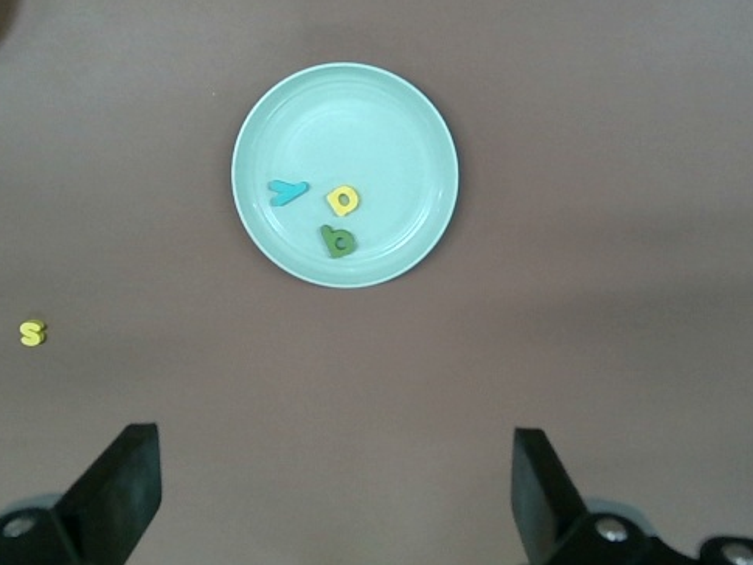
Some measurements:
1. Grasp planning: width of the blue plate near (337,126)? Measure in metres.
0.198 m.
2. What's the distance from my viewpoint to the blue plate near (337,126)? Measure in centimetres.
53.6 cm.
